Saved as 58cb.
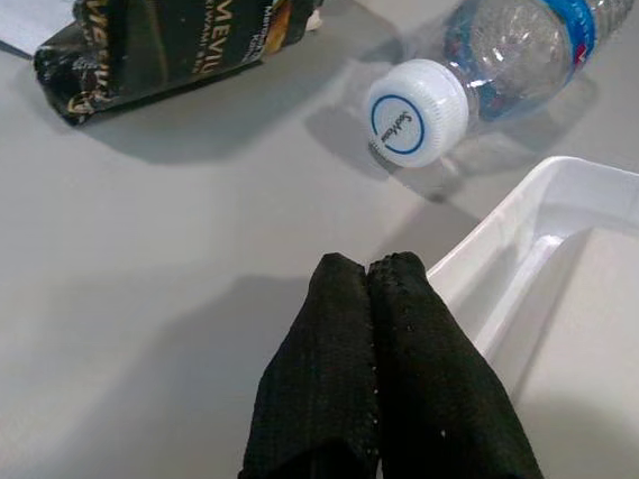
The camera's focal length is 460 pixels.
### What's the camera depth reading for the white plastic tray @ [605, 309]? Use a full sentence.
The camera is separated from the white plastic tray @ [605, 309] by 12.7 centimetres.

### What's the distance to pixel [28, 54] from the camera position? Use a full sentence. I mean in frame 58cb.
The camera sees pixel [28, 54] at a depth of 13.3 centimetres.

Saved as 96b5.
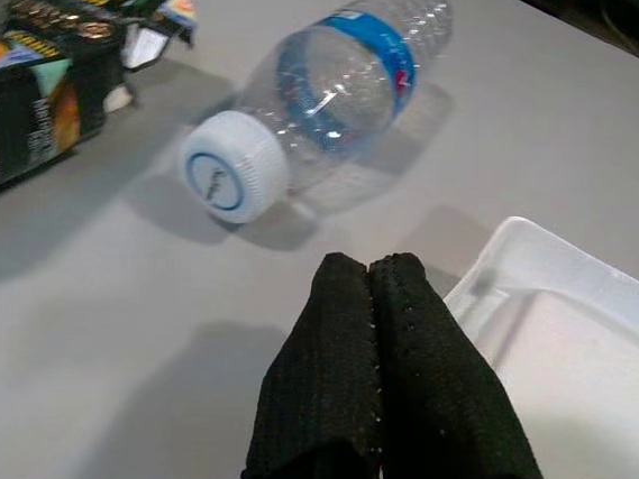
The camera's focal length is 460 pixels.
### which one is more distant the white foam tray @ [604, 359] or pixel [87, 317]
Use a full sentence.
Of the white foam tray @ [604, 359] and pixel [87, 317], the one sitting further away is the white foam tray @ [604, 359].

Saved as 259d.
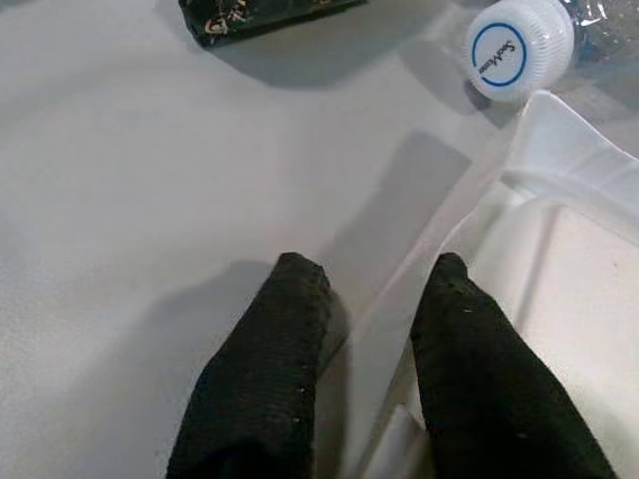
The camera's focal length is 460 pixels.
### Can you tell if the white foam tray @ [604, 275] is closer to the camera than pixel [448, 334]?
No.

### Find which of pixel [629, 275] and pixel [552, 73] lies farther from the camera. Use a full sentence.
Of pixel [629, 275] and pixel [552, 73], the one sitting further away is pixel [552, 73].

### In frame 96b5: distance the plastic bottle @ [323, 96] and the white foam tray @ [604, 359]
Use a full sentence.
The segment joining the plastic bottle @ [323, 96] and the white foam tray @ [604, 359] has a length of 13.7 centimetres.

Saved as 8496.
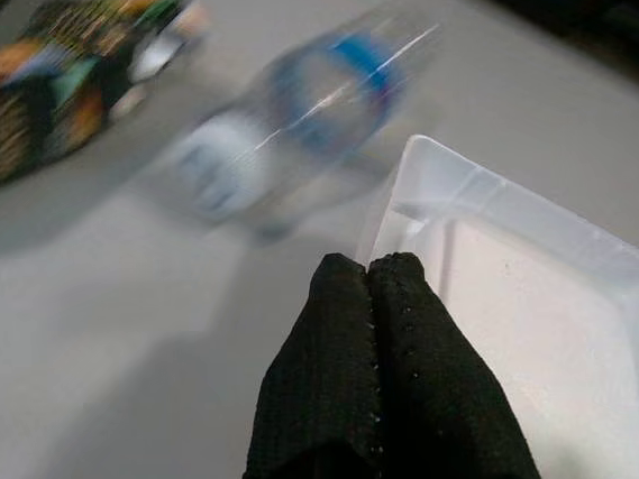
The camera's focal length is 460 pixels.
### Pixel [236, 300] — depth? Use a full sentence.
Relative to the camera, pixel [236, 300] sits at a depth of 16.6 centimetres.

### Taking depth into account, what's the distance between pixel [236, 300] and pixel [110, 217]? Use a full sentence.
The straight-line distance between pixel [236, 300] and pixel [110, 217] is 5.5 centimetres.

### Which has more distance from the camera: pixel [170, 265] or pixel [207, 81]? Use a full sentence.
For pixel [207, 81] versus pixel [170, 265], the deeper object is pixel [207, 81].

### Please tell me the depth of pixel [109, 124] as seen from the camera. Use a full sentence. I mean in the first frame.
Measured from the camera, pixel [109, 124] is 13.4 centimetres away.

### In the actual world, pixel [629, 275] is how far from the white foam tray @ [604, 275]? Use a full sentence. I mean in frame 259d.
The actual distance between pixel [629, 275] and the white foam tray @ [604, 275] is close to 0.8 centimetres.

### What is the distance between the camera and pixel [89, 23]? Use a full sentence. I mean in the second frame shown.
Pixel [89, 23] sits 15.7 centimetres from the camera.

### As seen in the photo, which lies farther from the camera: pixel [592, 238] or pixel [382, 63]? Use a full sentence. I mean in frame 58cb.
Given pixel [592, 238] and pixel [382, 63], the farther one from the lens is pixel [382, 63].

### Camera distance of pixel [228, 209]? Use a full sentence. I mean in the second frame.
Pixel [228, 209] sits 14.8 centimetres from the camera.

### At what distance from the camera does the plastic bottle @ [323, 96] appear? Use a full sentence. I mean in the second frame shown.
From where the picture was taken, the plastic bottle @ [323, 96] is about 16.2 centimetres away.

